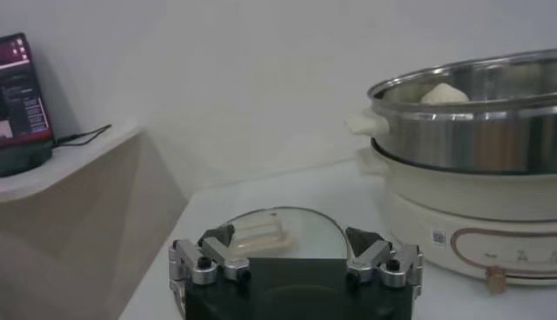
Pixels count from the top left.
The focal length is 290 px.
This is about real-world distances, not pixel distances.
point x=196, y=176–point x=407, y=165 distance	565 millimetres
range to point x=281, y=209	584 millimetres
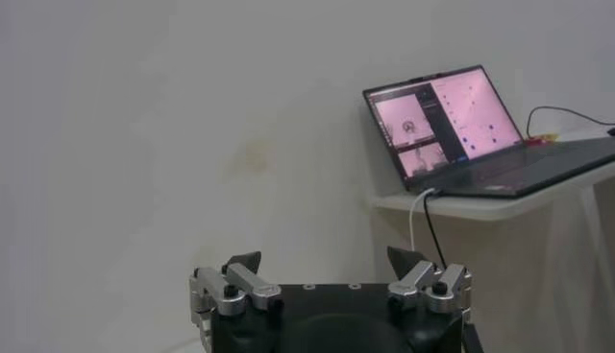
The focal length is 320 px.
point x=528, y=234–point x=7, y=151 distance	1204 millimetres
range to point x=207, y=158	659 millimetres
